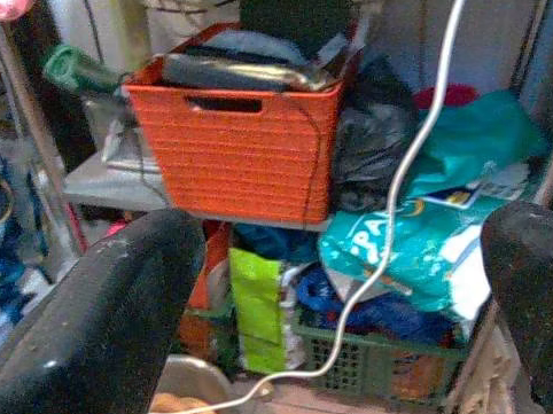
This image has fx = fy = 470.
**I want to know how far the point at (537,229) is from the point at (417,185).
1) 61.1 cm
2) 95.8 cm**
1) 61.1 cm

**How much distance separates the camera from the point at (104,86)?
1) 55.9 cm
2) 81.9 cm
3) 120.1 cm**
2) 81.9 cm

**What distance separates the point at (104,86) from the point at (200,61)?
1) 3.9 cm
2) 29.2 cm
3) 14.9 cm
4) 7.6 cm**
2) 29.2 cm

